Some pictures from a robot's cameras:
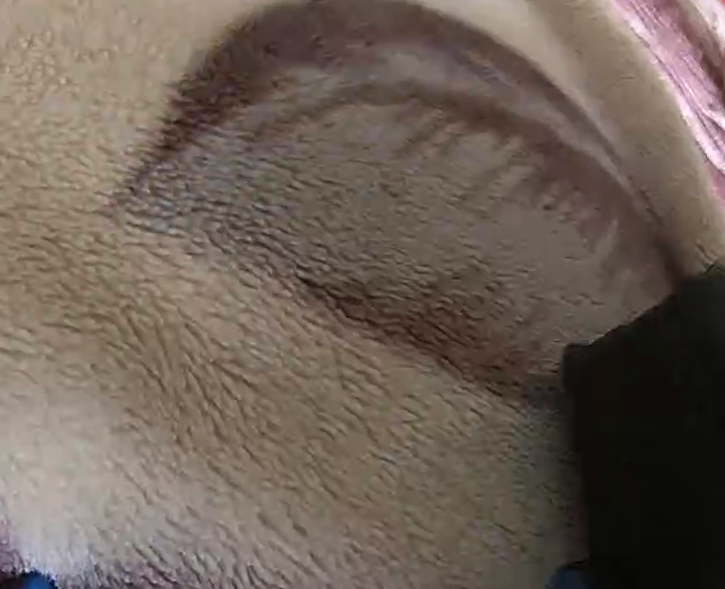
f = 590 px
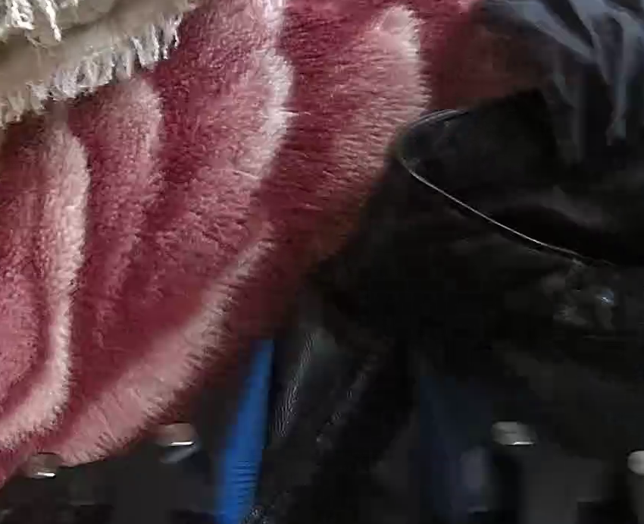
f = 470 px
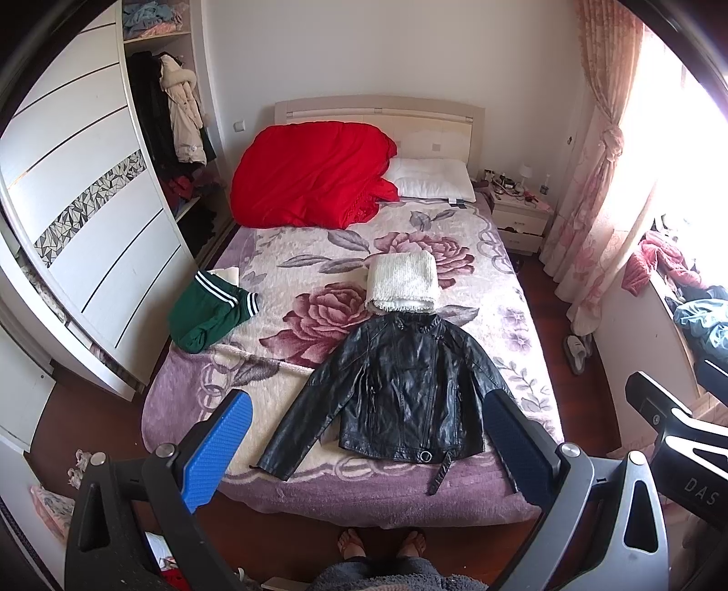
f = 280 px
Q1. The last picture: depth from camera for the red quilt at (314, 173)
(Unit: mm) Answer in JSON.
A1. {"value_mm": 1327}

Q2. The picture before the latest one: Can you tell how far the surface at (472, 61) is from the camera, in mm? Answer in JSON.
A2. {"value_mm": 121}

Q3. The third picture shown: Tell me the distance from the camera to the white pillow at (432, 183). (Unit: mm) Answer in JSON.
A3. {"value_mm": 1538}

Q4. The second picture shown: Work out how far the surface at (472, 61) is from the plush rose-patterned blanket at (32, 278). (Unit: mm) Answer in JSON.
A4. {"value_mm": 147}

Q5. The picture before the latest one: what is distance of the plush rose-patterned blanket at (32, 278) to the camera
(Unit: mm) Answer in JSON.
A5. {"value_mm": 124}

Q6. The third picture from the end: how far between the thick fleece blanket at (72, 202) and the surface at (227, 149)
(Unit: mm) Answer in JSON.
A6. {"value_mm": 38}

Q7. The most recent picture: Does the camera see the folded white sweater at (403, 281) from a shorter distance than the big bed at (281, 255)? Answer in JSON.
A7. {"value": true}

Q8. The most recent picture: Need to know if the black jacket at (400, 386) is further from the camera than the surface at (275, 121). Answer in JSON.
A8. {"value": false}

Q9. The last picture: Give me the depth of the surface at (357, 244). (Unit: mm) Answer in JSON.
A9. {"value_mm": 1264}

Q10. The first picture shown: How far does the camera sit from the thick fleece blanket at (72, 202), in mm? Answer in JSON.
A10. {"value_mm": 108}

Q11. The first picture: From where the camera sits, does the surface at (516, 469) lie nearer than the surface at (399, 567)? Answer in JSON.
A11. {"value": false}

